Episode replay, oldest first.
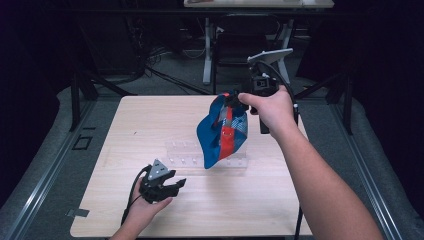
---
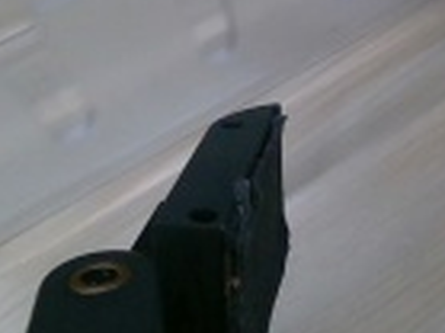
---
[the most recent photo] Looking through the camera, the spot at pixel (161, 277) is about 0.08 metres away.
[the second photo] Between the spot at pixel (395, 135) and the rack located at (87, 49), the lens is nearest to the rack located at (87, 49).
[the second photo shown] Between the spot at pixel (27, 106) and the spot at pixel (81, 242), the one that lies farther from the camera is the spot at pixel (81, 242).
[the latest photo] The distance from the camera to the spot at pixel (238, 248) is 0.08 metres.
